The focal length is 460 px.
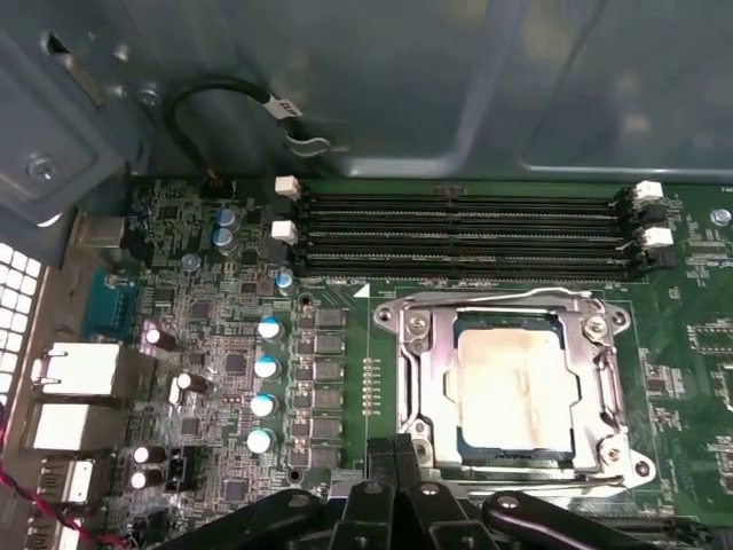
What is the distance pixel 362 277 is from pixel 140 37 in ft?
0.36

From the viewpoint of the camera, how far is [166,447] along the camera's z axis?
0.548ft

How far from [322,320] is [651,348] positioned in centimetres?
13.0

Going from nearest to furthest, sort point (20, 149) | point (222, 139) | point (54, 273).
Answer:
point (20, 149)
point (54, 273)
point (222, 139)

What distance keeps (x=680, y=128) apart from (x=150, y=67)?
0.624ft

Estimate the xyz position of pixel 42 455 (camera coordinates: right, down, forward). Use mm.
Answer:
(-106, 58, 148)

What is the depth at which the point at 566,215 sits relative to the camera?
19.5 centimetres

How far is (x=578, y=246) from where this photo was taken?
0.620 feet

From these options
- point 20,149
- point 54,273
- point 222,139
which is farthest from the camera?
point 222,139

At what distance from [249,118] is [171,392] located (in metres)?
0.11

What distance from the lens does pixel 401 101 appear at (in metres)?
0.16

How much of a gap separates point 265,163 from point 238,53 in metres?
0.06

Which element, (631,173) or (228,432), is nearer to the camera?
(228,432)

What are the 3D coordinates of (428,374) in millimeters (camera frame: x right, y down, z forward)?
(24, 35, 170)

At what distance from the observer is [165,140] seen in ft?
0.57

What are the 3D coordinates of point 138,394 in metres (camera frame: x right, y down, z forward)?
(-0.085, 0.043, 0.170)

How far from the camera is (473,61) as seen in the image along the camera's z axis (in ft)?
0.47

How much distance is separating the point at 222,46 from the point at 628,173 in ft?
0.56

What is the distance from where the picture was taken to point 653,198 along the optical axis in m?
0.18

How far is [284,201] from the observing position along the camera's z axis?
0.18m

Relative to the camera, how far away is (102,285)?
17.9cm

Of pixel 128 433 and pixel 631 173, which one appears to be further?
pixel 631 173
